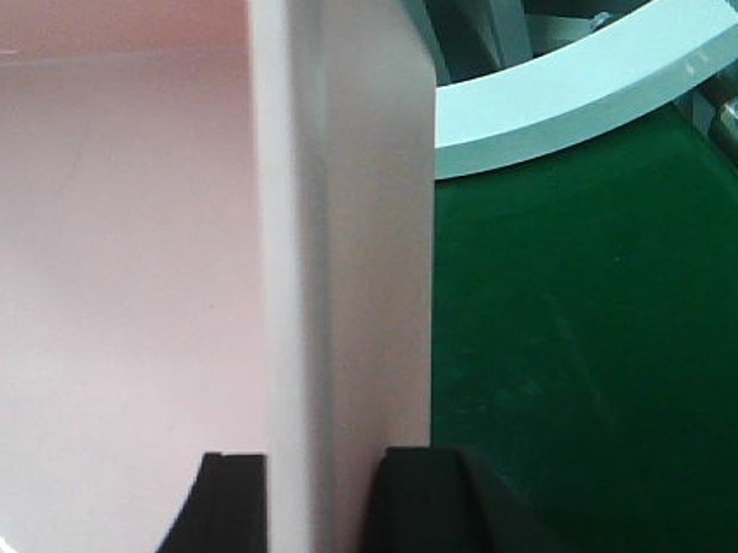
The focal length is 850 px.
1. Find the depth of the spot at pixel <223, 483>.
approximately 9.4 cm
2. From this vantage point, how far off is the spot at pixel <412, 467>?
approximately 10.4 cm
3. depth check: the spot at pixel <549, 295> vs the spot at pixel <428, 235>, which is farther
the spot at pixel <549, 295>
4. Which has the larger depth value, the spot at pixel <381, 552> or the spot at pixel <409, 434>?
the spot at pixel <409, 434>
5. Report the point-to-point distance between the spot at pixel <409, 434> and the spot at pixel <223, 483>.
approximately 5.4 cm
